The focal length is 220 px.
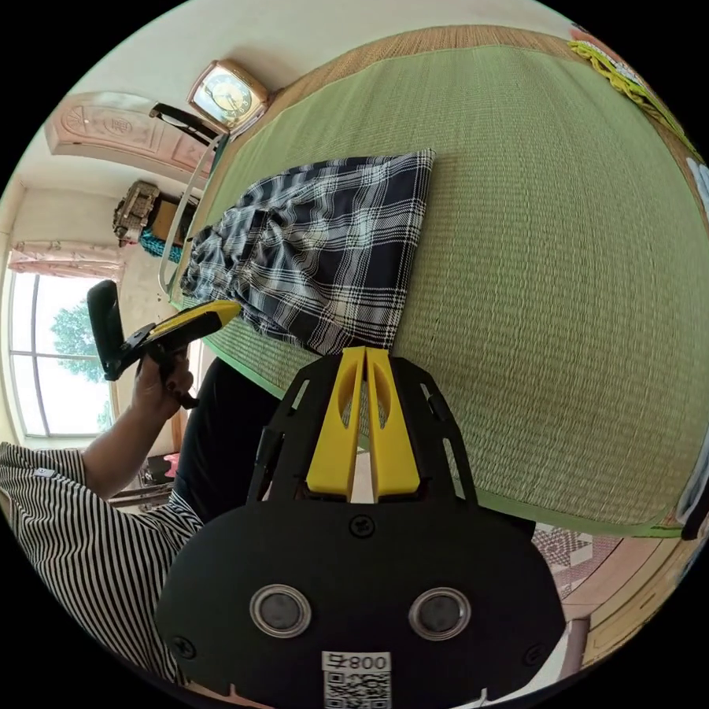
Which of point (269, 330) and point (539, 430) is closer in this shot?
point (539, 430)

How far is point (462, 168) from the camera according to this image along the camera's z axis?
0.154m

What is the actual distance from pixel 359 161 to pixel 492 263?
0.684 ft

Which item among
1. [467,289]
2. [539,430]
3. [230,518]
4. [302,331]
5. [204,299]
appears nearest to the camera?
[230,518]

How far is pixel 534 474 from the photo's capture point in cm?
11.3

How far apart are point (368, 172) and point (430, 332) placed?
0.648 ft

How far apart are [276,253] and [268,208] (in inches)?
5.02

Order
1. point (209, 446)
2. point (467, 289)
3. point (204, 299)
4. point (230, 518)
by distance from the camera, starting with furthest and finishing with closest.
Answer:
point (204, 299), point (209, 446), point (467, 289), point (230, 518)

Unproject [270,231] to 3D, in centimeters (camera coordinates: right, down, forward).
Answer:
(-13.3, -19.2, 30.3)

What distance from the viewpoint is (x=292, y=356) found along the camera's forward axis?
0.248m

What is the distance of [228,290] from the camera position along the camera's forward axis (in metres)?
0.358

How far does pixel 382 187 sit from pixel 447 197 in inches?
2.66

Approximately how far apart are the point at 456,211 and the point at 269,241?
10.57 inches

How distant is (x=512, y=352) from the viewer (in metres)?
0.134

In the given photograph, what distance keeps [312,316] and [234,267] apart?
10.39 inches

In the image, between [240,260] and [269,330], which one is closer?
[269,330]

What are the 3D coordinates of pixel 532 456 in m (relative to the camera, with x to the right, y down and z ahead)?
(0.127, 0.074, 0.117)

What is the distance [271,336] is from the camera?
258 mm

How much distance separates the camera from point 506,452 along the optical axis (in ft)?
0.421

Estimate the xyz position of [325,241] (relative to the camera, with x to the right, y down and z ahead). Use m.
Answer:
(-0.034, -0.128, 0.232)

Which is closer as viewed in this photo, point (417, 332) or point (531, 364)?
point (531, 364)

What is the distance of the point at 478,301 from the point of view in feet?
0.492

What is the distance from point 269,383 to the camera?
0.267 meters
